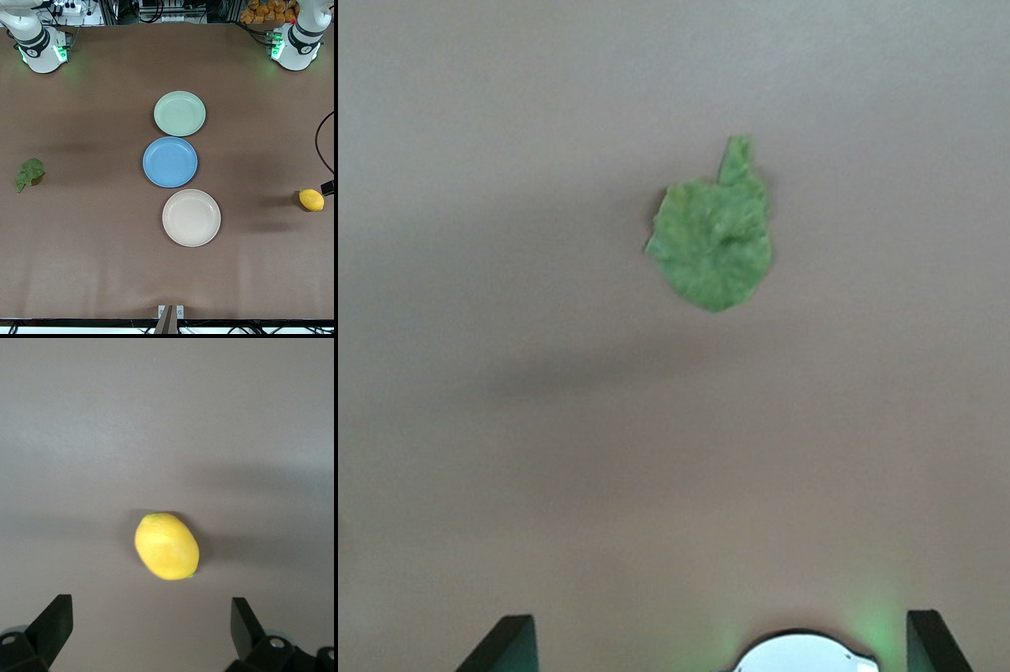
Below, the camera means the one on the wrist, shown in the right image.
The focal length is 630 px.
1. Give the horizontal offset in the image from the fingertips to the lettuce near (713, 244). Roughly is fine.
1 inch left
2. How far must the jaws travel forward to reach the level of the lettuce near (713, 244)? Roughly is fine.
approx. 14 inches
